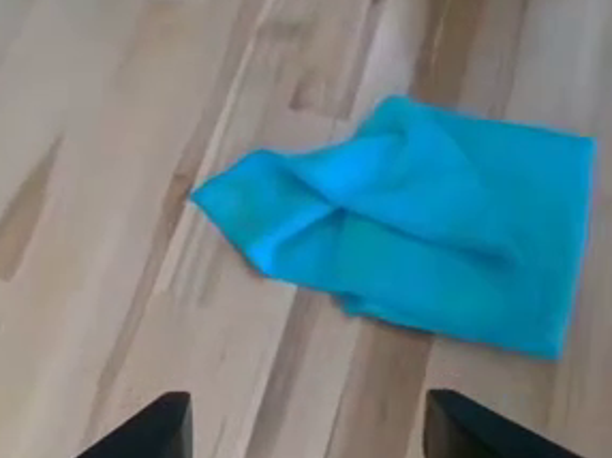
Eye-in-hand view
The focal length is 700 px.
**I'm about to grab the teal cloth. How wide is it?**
14.0 cm

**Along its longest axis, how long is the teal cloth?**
22.8 cm

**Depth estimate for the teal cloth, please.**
41.9 cm

